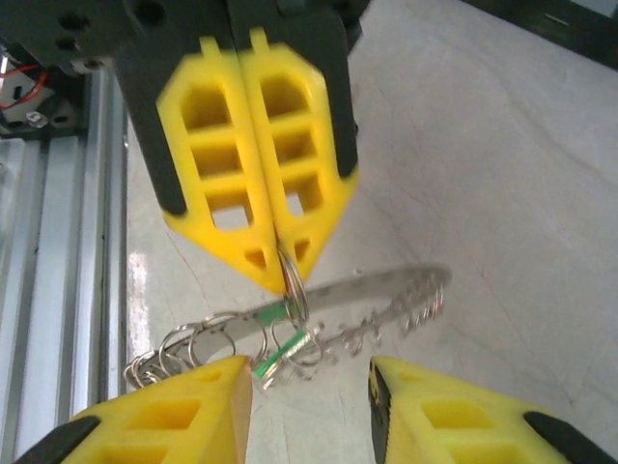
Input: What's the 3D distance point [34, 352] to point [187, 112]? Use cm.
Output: Approx. 23.7 centimetres.
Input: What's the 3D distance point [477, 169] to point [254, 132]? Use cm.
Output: Approx. 28.1 centimetres.
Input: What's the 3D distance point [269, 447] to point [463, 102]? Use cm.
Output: Approx. 32.7 centimetres.
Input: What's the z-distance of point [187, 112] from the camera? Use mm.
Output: Approx. 88 millimetres.
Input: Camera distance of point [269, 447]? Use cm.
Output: Approx. 22.5 centimetres.
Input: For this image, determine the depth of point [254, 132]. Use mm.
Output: Approx. 90 millimetres.
